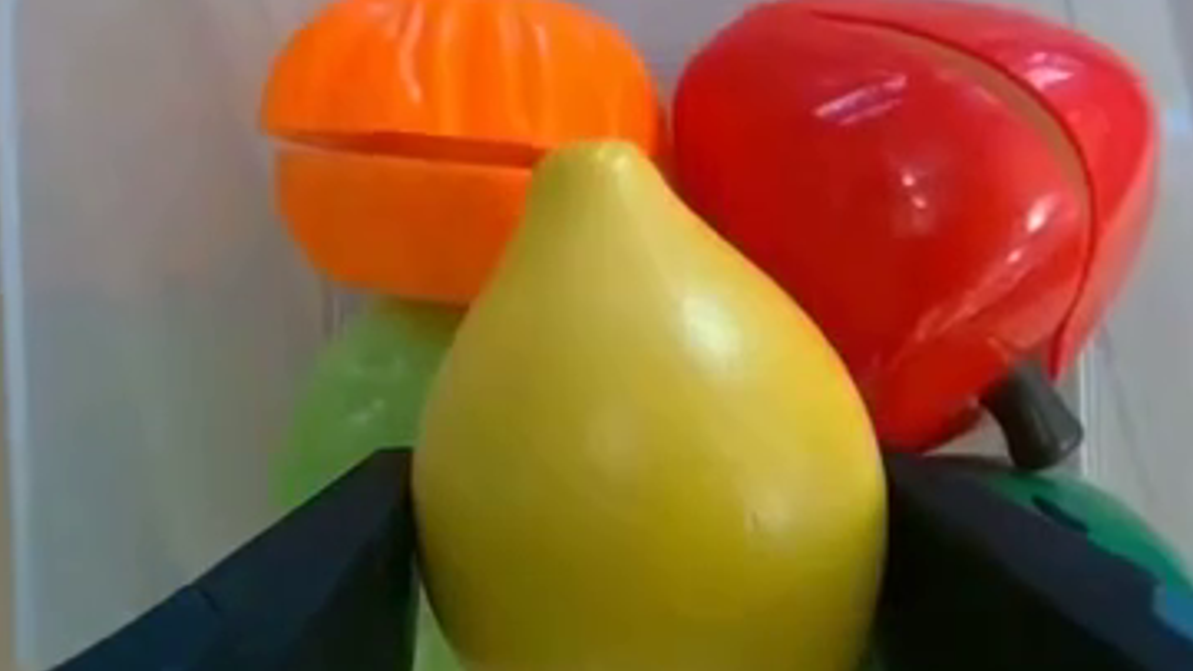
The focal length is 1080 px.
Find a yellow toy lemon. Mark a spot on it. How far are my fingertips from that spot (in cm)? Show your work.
Where the fingertips would meet: at (645, 493), depth ≈ 10.9 cm
Yellow toy lemon: at (646, 451), depth ≈ 8.3 cm
Forward = object depth - fingertip depth = 8.3 - 10.9 = -2.6 cm
Right of the fingertips ≈ -0.2 cm
Down from the fingertips ≈ -0.8 cm
Total distance = sqrt(forward^2 + right^2 + down^2) = sqrt((-2.6)^2 + (-0.2)^2 + (-0.8)^2) = 2.7 cm
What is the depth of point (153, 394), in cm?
17.6
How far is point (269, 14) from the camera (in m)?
0.177
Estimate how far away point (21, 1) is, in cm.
17.8
